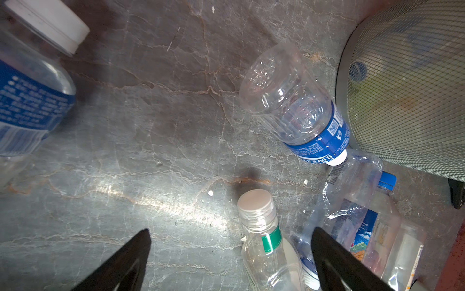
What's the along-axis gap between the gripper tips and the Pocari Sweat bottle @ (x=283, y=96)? roughly 2.6 inches
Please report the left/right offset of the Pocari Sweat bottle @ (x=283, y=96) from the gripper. 1.6 inches to the right
